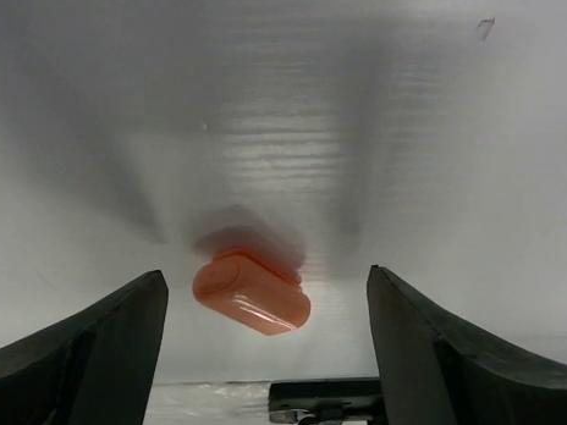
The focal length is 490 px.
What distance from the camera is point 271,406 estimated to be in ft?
1.083

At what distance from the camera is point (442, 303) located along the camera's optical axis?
0.716ft

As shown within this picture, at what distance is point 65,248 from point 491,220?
0.143 meters

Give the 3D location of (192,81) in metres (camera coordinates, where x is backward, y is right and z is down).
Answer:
(-0.105, -0.020, -0.028)

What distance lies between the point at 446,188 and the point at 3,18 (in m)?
0.118

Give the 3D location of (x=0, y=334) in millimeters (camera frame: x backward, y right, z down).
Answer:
(-221, -131, 56)

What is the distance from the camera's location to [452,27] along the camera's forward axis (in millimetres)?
97

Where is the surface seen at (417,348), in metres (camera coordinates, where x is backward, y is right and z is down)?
(-0.093, 0.026, 0.026)

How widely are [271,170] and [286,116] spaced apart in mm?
21

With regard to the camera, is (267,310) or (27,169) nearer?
(27,169)

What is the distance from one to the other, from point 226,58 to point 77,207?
0.070m

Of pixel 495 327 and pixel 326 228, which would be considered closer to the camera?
pixel 326 228

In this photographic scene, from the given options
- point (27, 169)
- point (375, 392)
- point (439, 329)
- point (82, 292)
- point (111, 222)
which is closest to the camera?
point (439, 329)

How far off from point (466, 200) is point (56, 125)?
0.117 meters

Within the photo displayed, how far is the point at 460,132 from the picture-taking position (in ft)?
0.406

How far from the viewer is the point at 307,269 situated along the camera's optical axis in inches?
7.17

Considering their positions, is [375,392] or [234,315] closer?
[234,315]

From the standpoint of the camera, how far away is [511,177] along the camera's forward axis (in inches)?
5.54

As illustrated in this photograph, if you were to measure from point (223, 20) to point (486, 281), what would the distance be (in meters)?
0.160

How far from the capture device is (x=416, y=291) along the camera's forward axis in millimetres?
118

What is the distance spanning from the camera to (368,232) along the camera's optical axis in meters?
0.162

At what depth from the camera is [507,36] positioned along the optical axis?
0.327ft

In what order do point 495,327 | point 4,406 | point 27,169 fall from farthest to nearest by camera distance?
1. point 495,327
2. point 27,169
3. point 4,406
